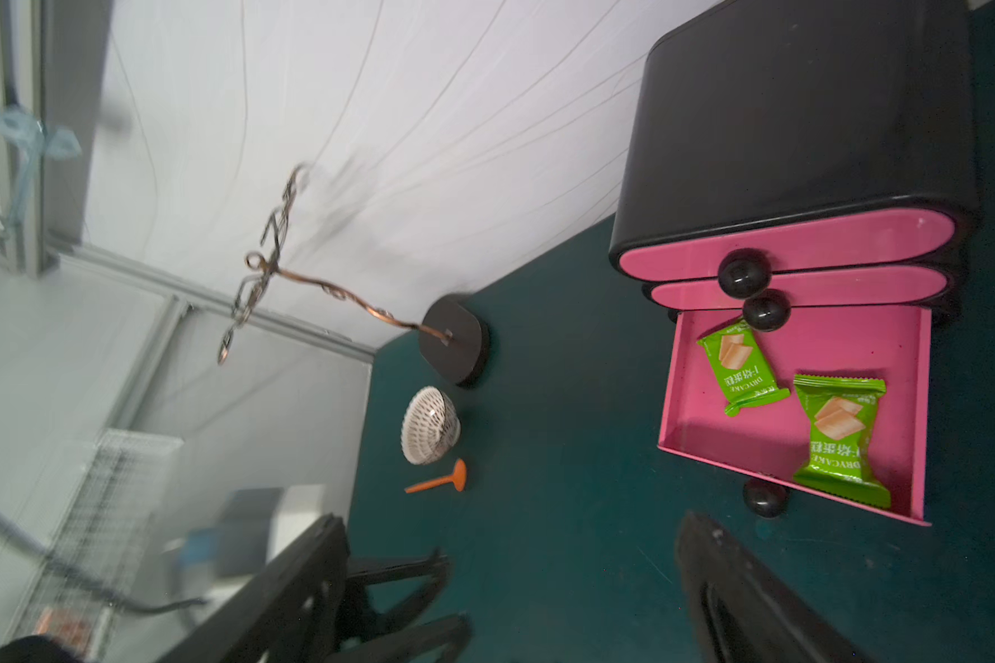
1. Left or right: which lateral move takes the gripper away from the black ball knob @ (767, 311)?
left
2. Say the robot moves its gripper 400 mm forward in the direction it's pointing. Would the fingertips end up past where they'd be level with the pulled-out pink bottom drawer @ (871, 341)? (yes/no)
yes
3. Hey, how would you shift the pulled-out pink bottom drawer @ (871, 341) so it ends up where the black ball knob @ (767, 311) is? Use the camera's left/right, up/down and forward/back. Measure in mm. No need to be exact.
left: 101 mm, then up: 22 mm, then back: 24 mm
